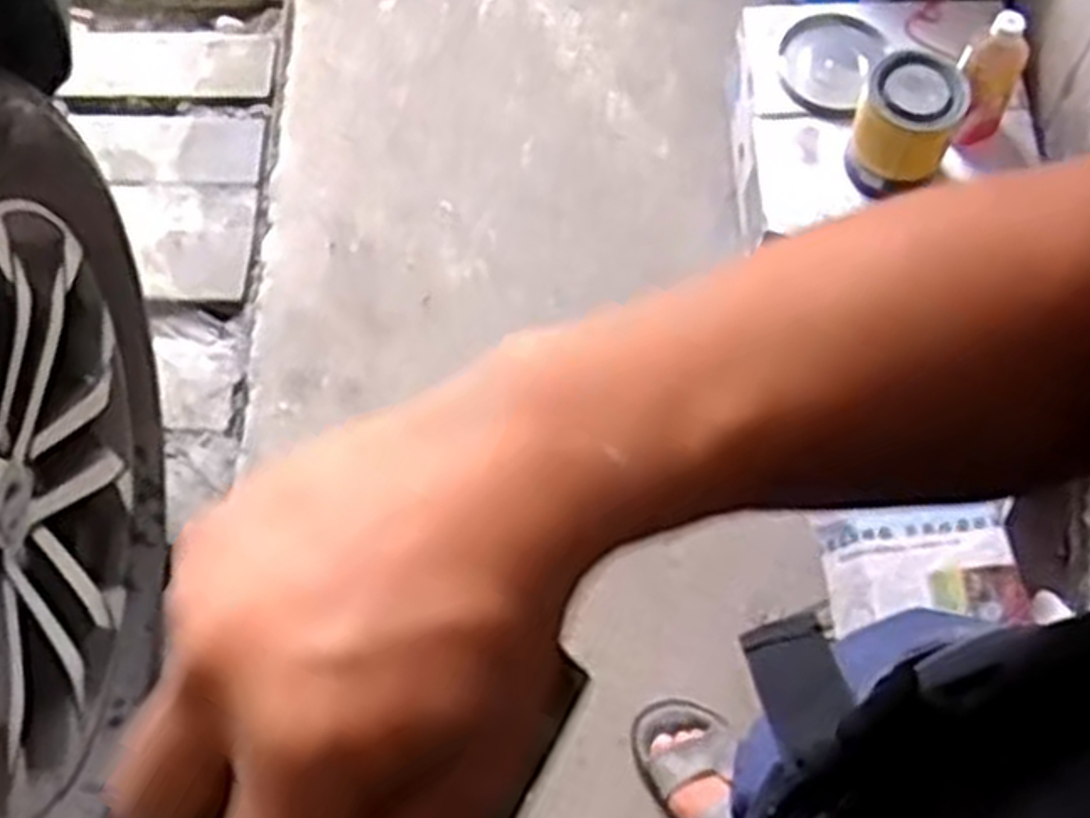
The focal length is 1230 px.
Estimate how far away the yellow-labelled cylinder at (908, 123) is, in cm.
134.5
